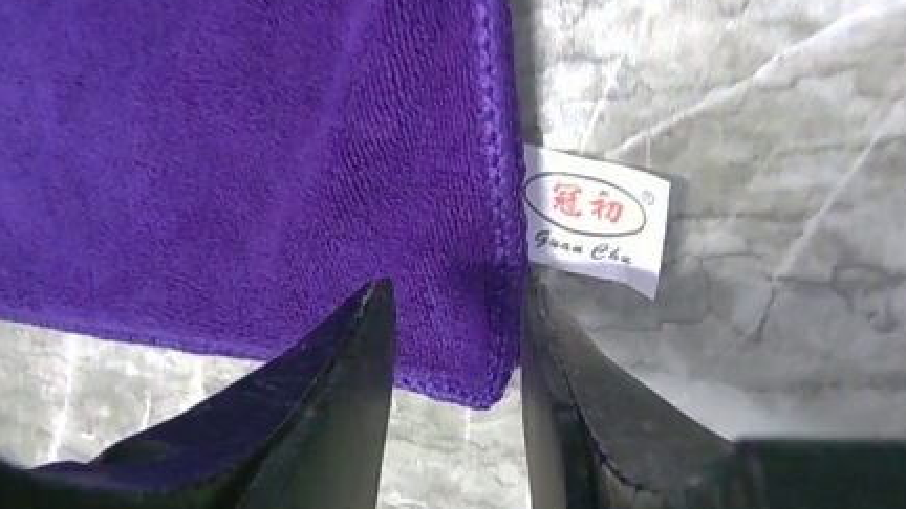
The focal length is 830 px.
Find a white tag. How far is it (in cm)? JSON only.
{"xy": [596, 214], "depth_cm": 15.3}
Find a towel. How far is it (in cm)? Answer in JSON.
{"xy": [158, 74], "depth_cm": 18.1}
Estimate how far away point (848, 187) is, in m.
0.132
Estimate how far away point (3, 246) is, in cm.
22.5
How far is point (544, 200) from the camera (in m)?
0.157
